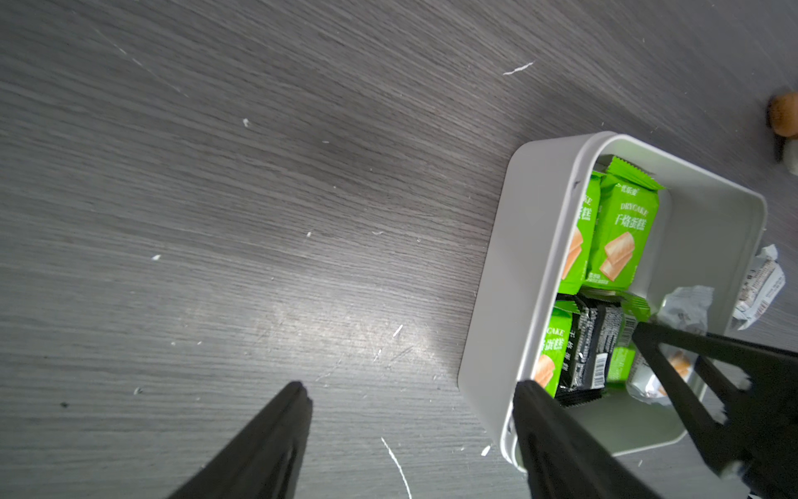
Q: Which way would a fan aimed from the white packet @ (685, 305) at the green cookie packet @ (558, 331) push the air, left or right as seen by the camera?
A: left
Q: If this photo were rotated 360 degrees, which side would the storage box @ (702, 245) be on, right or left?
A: right
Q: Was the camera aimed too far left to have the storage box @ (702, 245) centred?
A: yes
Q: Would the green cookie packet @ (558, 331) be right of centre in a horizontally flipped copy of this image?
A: no
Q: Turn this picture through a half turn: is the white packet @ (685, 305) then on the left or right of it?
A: left
